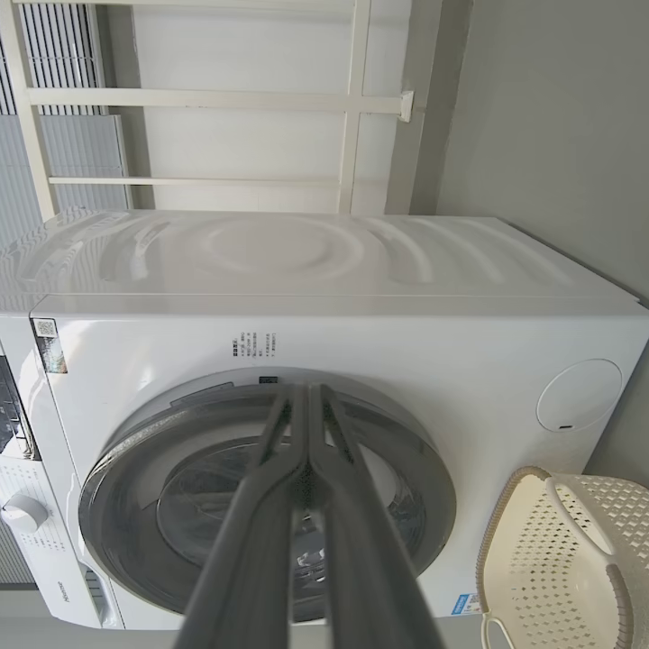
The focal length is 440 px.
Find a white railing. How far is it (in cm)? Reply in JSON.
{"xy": [352, 105], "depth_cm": 108.1}
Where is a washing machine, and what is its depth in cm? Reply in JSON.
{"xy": [124, 336], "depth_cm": 44.0}
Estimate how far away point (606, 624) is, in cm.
56.5
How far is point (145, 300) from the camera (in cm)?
45.8
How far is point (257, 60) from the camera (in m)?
1.089
